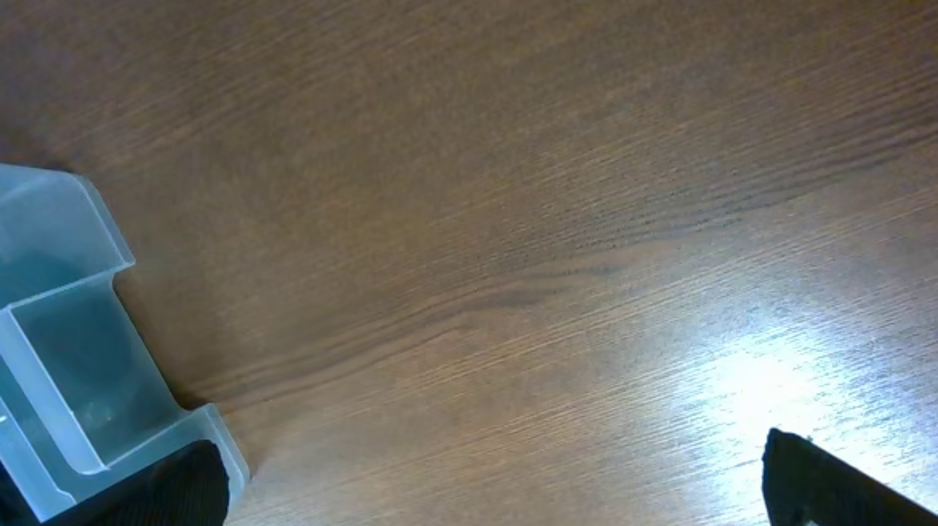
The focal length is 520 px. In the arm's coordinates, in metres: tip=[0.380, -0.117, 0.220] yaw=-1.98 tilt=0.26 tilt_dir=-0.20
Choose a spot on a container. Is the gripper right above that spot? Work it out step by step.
Container: at (61, 346)
Where the gripper would land: (494, 271)
Offset right in the picture ≈ -0.233 m
Offset up in the picture ≈ -0.034 m
Picture right, in the arm's axes = (cos(yaw), sin(yaw)) = (cos(-1.98), sin(-1.98)) = (-0.398, -0.917)
Picture up, in the arm's axes = (-sin(yaw), cos(yaw)) = (0.917, -0.398)
Move = offset right × picture right + offset up × picture up = -0.233 × (-0.398, -0.917) + (-0.034) × (0.917, -0.398) = (0.062, 0.227) m
Goal = tip + move = (0.380, -0.117) + (0.062, 0.227) = (0.442, 0.110) m
Length of the move = √(0.062² + 0.227²) = 0.235 m
Lined up (within 0.02 m)? 0.235 ≥ 0.02, so no
